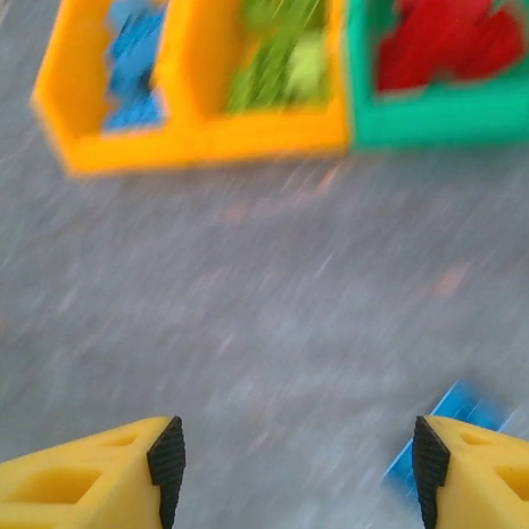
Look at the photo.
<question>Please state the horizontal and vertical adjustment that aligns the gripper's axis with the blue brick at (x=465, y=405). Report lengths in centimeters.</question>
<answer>The gripper should go 9.7 centimeters to the right and 10.9 centimeters down.</answer>
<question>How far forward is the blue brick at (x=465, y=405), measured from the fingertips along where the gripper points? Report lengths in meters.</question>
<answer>About 0.126 meters.</answer>
